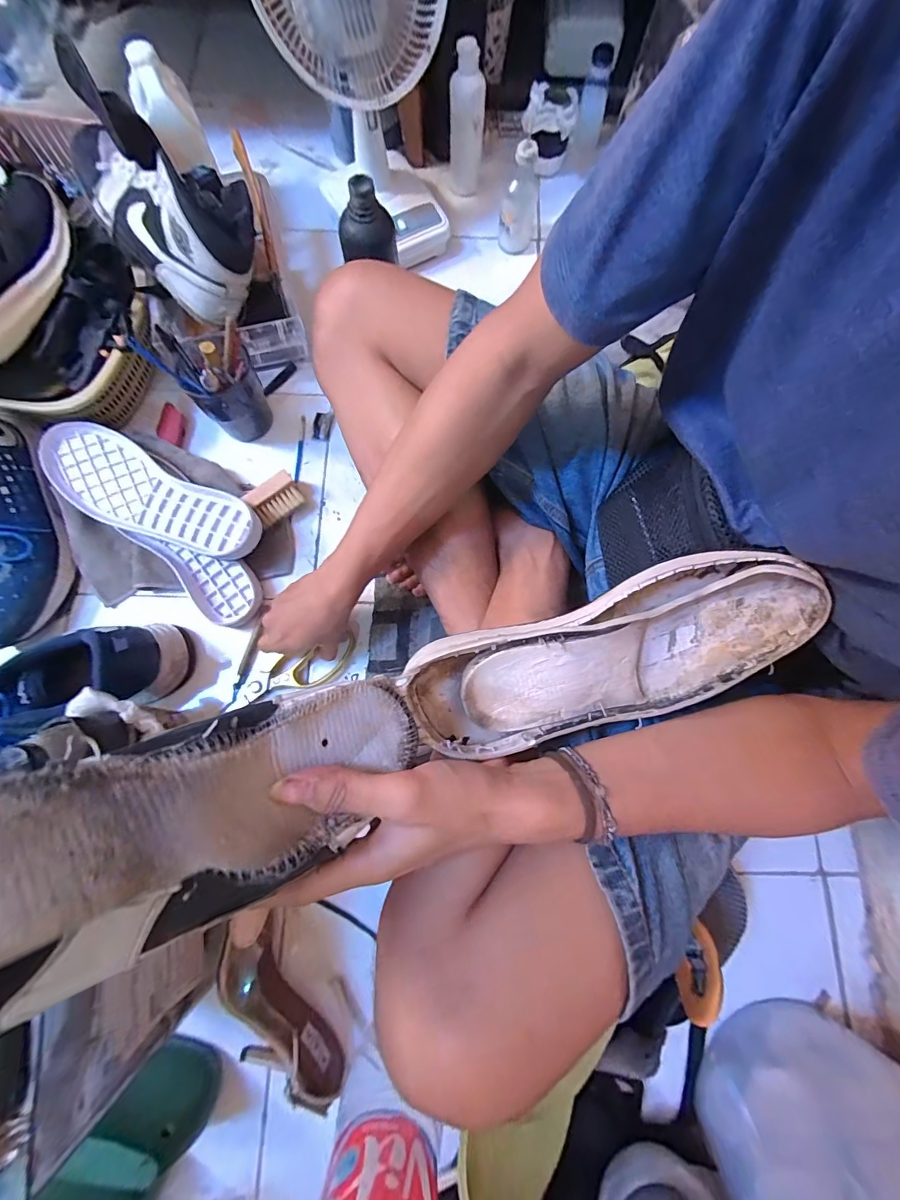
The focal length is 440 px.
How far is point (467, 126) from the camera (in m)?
0.61
